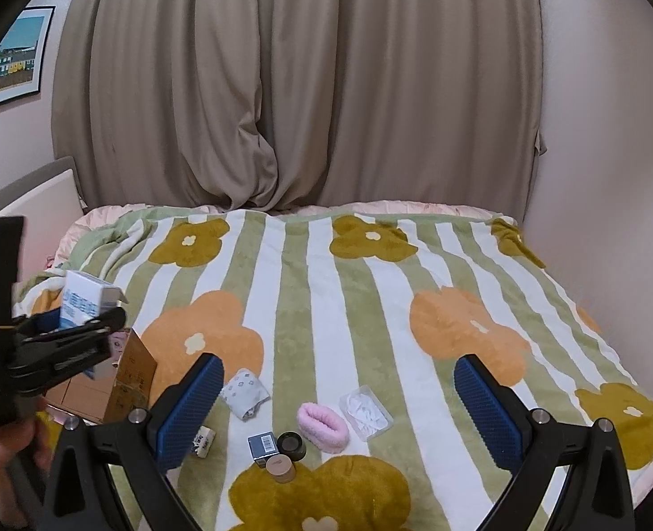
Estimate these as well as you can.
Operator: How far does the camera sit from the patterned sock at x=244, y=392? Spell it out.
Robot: thirty-six centimetres
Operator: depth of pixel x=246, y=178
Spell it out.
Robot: ninety-one centimetres
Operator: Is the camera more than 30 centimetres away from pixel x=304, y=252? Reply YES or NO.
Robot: YES
